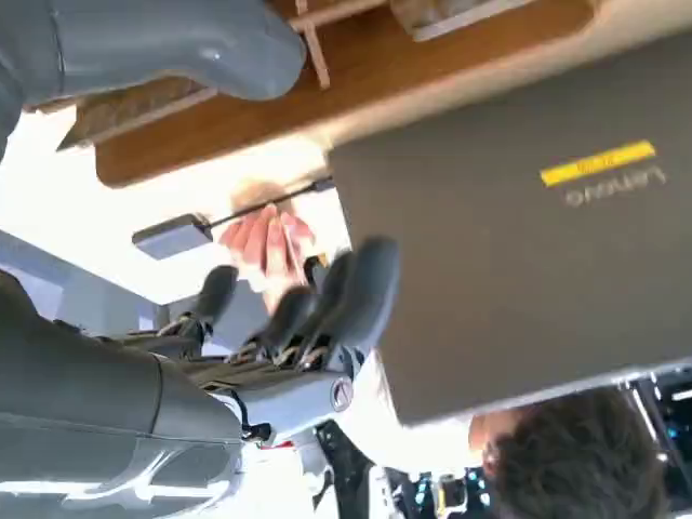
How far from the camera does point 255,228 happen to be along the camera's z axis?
1.535 feet

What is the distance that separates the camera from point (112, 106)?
0.142 meters

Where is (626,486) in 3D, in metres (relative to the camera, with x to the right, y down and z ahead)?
(0.317, 0.258, 0.551)

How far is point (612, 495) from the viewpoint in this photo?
0.548 meters

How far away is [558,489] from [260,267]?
0.433m

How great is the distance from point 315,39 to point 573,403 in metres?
0.585

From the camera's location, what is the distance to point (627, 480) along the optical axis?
1.812 ft

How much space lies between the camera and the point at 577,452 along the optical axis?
568 mm

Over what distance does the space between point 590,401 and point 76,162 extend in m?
0.621

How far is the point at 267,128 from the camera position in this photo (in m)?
0.173

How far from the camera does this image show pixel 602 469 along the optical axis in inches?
21.87

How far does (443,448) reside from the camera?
0.751 metres

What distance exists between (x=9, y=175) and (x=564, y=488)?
2.133 ft

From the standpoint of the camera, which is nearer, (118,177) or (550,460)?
(118,177)

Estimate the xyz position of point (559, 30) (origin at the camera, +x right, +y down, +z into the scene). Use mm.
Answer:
(73, -79, 168)
